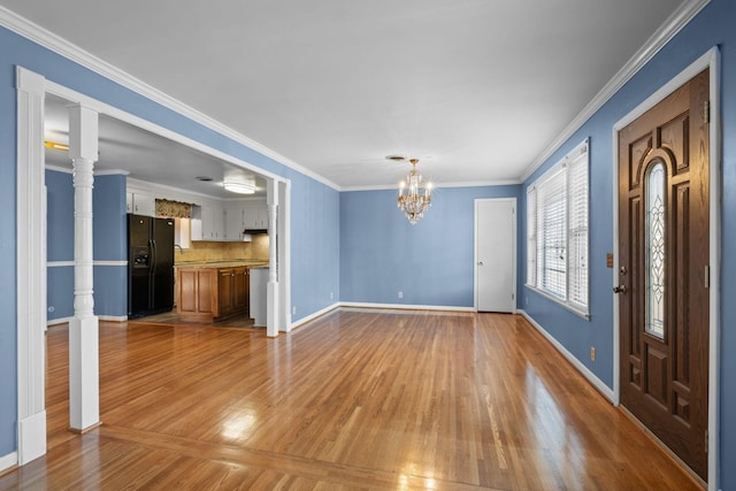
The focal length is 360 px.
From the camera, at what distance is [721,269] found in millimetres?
1727

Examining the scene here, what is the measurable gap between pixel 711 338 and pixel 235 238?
8554 millimetres

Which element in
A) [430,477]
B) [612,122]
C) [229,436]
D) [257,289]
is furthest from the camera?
[257,289]

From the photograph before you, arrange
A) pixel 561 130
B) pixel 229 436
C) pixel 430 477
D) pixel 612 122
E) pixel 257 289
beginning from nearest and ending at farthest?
1. pixel 430 477
2. pixel 229 436
3. pixel 612 122
4. pixel 561 130
5. pixel 257 289

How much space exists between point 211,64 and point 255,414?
2557 millimetres

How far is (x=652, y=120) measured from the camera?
2.32 metres

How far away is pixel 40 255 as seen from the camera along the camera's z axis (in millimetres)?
2205

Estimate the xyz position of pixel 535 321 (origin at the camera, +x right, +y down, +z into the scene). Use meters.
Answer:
(2.63, 1.19, 5.71)

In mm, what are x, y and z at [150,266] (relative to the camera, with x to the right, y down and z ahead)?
(-4011, 381, 6699)

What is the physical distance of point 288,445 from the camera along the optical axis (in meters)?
2.29

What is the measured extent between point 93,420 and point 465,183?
637cm

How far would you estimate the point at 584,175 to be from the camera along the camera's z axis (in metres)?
3.65

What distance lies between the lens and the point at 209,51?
2.39 meters

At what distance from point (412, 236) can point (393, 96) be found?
4429mm

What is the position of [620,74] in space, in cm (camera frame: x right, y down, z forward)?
(187, -127, 269)

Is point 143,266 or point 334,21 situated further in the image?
point 143,266

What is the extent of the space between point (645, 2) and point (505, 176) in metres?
4.74

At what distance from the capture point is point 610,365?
296 cm

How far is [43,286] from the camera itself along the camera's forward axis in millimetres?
2232

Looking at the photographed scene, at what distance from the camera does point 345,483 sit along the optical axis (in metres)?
1.91

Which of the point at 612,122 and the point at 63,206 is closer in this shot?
the point at 612,122

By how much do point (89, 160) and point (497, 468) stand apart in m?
3.29

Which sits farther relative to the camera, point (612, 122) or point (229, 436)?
point (612, 122)
